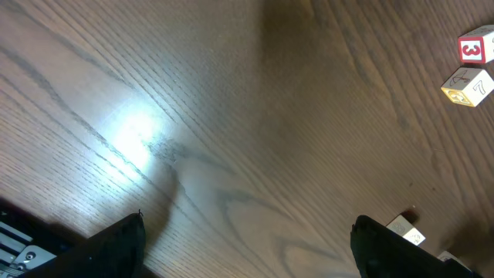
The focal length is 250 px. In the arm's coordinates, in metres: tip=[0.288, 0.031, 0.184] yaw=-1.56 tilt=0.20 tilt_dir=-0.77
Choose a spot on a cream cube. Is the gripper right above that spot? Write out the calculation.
Cream cube: pixel (475, 42)
Going straight down, the gripper lands at: (223, 115)
Offset right in the image ≈ 0.268 m
Offset up in the image ≈ 0.080 m
Image right, in the arm's axes = (cos(yaw), sin(yaw)) = (cos(-1.56), sin(-1.56)) = (0.011, -1.000)
Image up, in the arm's axes = (-sin(yaw), cos(yaw)) = (1.000, 0.011)
Move = offset right · image right + offset up · image up = 0.268 · (0.011, -1.000) + 0.080 · (1.000, 0.011) = (0.083, -0.267) m
Target = tip + move = (0.288, 0.031) + (0.083, -0.267) = (0.371, -0.236) m
Length of the move = √(0.083² + (-0.267)²) = 0.280 m
Lined up (within 0.02 m)? 0.280 ≥ 0.02, so no
